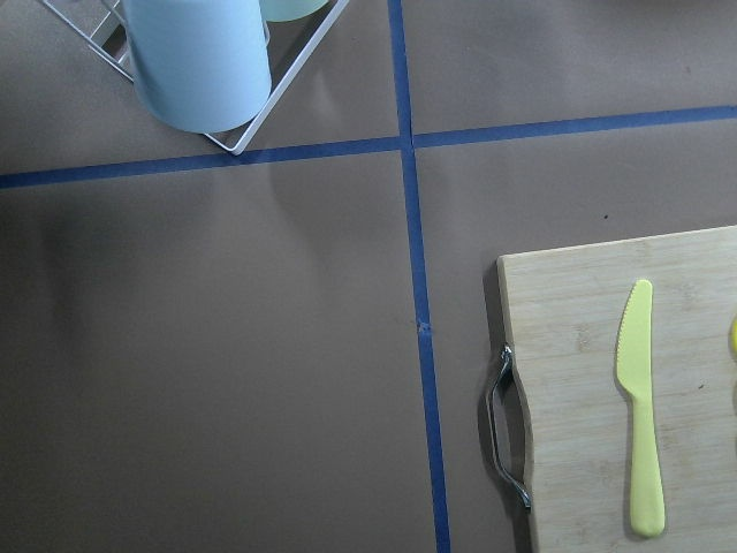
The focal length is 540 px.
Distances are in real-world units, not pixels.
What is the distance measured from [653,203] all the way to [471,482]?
9.24 inches

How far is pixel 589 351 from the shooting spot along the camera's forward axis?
1.186 feet

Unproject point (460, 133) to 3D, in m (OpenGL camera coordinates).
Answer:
(0.065, 0.105, -0.382)

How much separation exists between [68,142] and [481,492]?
38.7 centimetres

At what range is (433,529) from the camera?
1.233 feet

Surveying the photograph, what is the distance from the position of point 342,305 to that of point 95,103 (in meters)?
0.231

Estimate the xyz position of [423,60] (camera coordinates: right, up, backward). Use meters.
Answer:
(0.039, 0.157, -0.383)

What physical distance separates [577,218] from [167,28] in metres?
0.284

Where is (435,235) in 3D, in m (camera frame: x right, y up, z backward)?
(0.047, 0.031, -0.380)

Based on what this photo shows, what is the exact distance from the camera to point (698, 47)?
379 mm

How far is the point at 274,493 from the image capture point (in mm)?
377

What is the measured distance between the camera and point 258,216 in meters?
0.382

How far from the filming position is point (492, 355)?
0.378m

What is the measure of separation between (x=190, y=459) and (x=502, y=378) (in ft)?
0.745

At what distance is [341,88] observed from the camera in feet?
1.259

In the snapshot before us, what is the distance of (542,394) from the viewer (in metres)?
0.362

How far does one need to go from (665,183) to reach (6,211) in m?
0.471

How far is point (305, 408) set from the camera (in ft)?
1.242
